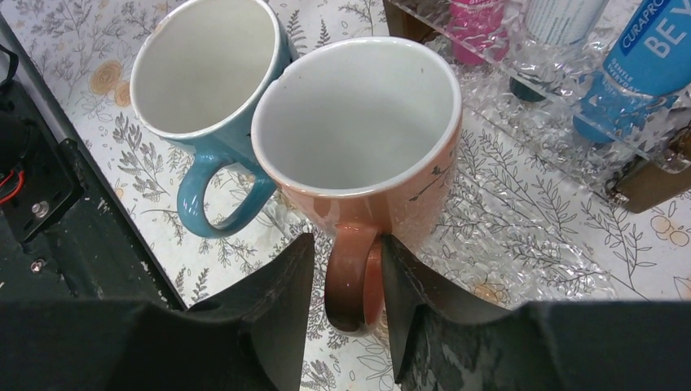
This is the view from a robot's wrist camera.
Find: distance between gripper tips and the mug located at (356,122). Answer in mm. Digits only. 58
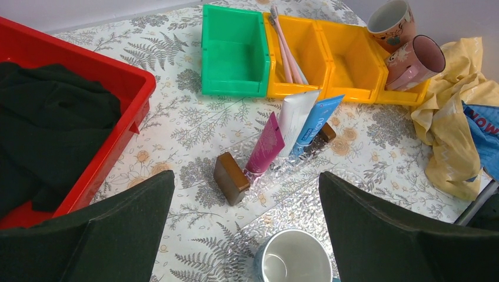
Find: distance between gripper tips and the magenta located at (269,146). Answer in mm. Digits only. 158
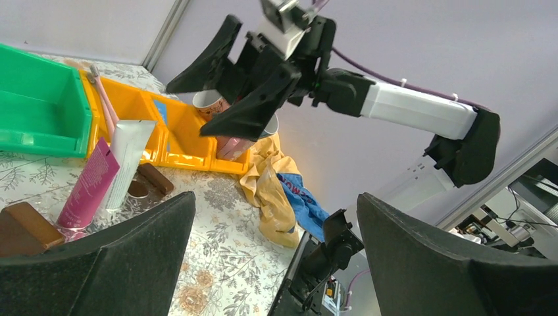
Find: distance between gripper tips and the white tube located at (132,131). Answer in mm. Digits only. 231
